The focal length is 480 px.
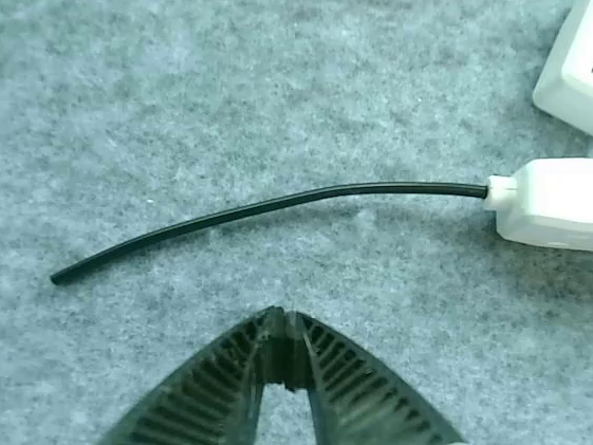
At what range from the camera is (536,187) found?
0.127 meters

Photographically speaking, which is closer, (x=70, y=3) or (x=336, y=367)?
(x=336, y=367)

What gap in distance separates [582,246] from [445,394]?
6.3 cm

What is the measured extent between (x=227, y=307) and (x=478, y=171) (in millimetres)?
92

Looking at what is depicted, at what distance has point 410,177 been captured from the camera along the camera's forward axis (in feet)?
0.504

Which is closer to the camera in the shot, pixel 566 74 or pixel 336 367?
pixel 336 367

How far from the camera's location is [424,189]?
0.466ft

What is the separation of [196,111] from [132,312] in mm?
65

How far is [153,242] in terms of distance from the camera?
146 mm

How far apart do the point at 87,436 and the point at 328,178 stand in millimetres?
103

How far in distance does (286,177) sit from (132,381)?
0.248 feet

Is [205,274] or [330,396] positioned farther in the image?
[205,274]

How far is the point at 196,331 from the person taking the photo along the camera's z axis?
0.471ft

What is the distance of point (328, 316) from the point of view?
14.5 centimetres

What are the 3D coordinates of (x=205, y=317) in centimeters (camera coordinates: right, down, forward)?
(-2.7, 2.8, 14.4)

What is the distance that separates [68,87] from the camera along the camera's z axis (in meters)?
0.156

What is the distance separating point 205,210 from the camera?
5.91 inches

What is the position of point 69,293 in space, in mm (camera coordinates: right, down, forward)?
(-67, 21, 145)

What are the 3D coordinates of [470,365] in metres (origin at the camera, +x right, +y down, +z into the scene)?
(0.053, 0.044, 0.143)

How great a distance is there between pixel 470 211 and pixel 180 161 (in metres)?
0.094

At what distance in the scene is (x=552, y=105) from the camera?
0.153m
